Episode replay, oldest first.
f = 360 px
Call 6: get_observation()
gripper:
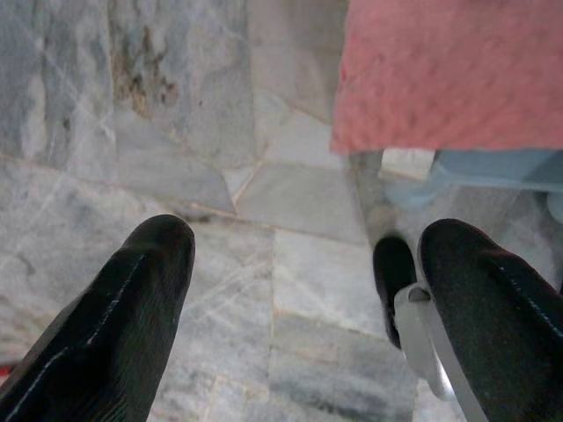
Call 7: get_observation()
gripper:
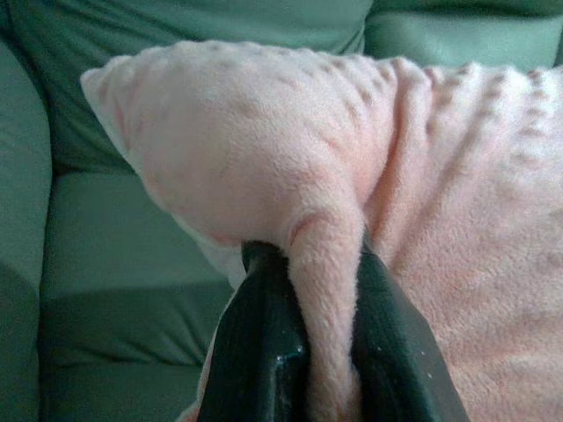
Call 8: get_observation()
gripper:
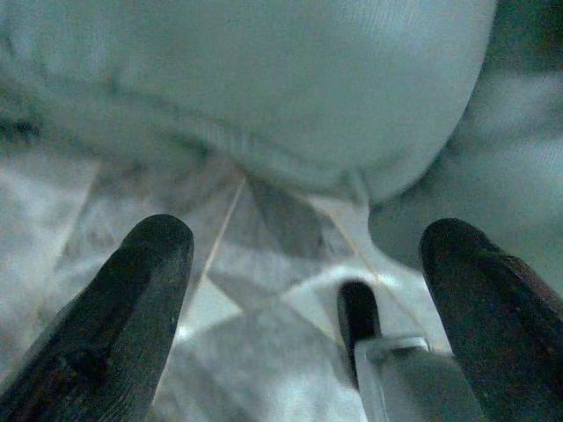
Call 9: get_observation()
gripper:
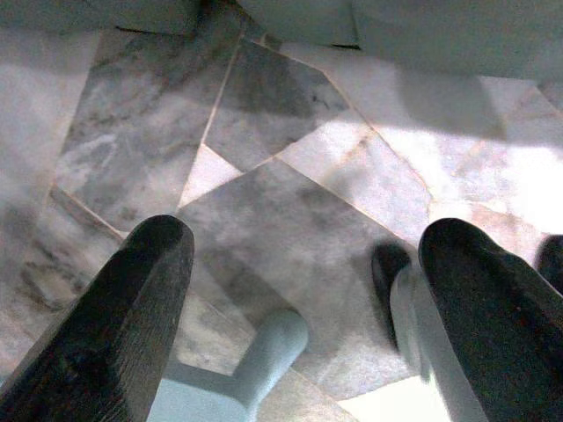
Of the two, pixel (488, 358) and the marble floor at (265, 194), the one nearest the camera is pixel (488, 358).
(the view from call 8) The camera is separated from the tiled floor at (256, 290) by 0.646 metres.
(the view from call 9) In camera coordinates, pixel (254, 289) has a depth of 0.658 metres.
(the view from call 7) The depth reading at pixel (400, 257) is 0.096 metres.
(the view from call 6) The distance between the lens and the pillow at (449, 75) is 0.268 metres.
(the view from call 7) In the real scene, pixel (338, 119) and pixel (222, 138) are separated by 0.037 metres, point to point.
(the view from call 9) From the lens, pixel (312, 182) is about 0.641 metres away.
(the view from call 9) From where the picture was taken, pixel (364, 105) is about 0.629 metres away.
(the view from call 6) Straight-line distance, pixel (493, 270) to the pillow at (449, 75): 0.243 metres.
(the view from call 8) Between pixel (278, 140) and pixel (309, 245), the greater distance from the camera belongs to pixel (309, 245).
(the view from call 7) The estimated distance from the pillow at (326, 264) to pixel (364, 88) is 0.087 metres.
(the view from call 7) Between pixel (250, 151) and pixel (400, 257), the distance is 0.050 metres.
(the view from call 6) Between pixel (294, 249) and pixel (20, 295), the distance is 0.668 metres.
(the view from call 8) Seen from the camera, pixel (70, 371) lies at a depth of 0.055 metres.
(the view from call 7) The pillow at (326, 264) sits 0.061 metres from the camera.
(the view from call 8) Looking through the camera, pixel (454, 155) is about 0.184 metres away.
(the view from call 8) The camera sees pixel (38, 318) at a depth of 0.700 metres.
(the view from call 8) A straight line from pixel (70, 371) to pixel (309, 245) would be 0.595 metres long.
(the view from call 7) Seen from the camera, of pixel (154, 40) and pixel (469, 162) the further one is pixel (154, 40).
